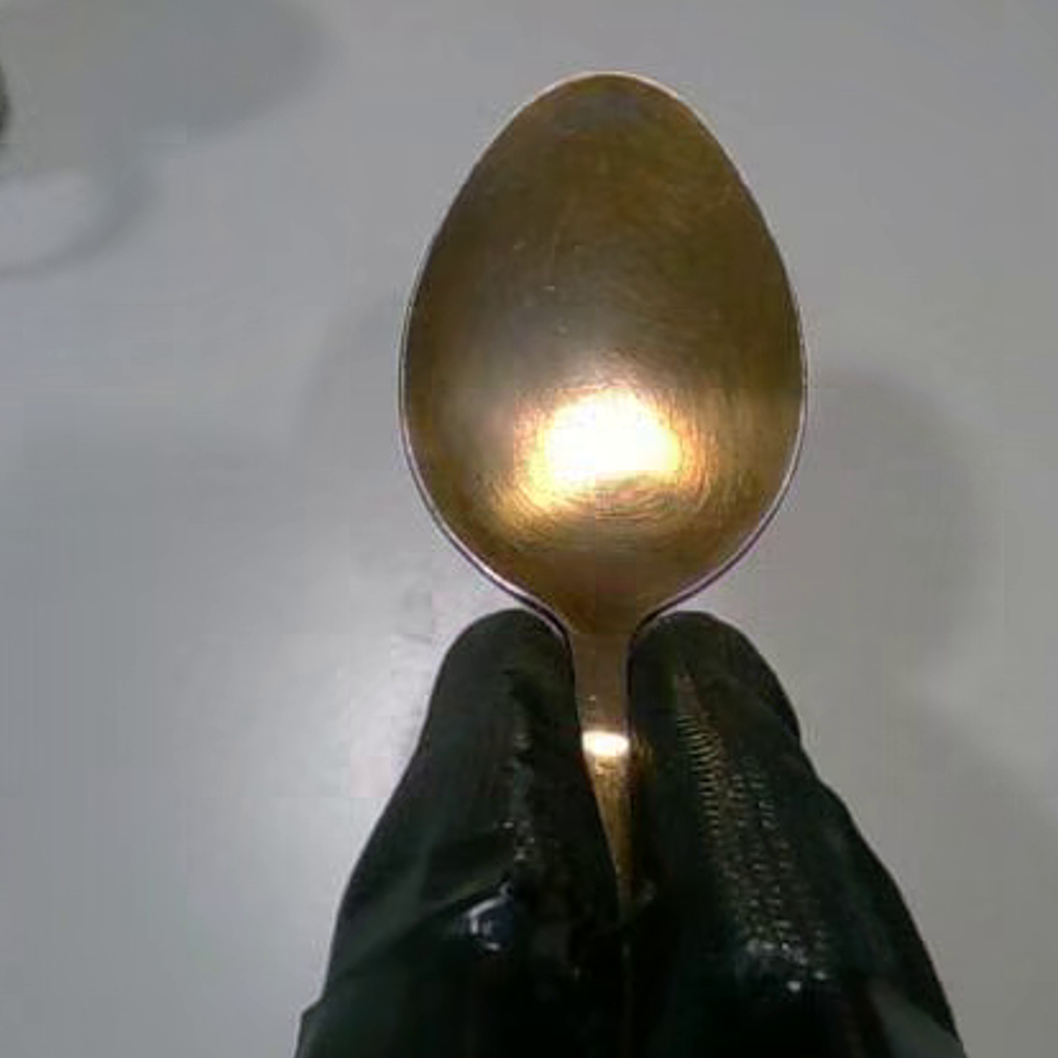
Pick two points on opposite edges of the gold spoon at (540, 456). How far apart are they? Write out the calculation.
Actual span ≈ 4.2 cm
Edge pixels: (399, 402), (754, 539)
Apparent span = √((754 − 399)² + (539 − 402)²) = 381 px
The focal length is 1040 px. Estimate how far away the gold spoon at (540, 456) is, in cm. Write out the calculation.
Depth = focal length × actual span ÷ apparent span = 1040 × 4.2 ÷ 381 = 11.5 cm
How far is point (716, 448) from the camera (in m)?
0.113
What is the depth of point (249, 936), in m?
0.129
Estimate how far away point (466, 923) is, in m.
0.061
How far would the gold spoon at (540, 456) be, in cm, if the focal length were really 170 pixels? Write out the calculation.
Depth = focal length × actual span ÷ apparent span = 170 × 4.2 ÷ 381 = 1.9 cm
